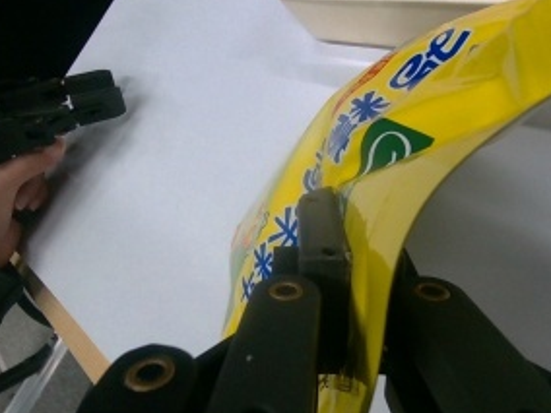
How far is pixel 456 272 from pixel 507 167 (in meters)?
0.053

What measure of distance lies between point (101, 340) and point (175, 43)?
0.840ft

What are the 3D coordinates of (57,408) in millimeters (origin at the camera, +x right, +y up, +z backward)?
(-607, -563, -1194)

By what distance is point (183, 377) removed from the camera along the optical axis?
0.187 feet

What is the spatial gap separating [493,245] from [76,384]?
1294 mm

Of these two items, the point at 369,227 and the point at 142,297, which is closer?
the point at 369,227

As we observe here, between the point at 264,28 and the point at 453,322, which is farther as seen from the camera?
the point at 264,28

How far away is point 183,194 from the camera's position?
0.298 metres

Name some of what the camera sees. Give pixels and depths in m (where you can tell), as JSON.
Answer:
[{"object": "pouch", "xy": [387, 138]}, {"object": "tray", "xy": [423, 10], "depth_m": 0.188}]

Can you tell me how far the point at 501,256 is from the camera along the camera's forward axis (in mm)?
174

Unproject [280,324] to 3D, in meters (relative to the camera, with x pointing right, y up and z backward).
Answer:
(0.001, -0.018, -0.064)

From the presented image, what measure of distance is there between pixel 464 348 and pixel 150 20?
0.447m

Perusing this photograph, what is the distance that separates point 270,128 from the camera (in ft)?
0.906

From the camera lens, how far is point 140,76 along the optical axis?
0.392 metres

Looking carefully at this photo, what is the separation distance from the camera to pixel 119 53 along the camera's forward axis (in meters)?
0.433

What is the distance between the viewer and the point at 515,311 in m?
0.164

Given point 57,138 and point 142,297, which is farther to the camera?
point 57,138

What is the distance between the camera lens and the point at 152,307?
0.274 m
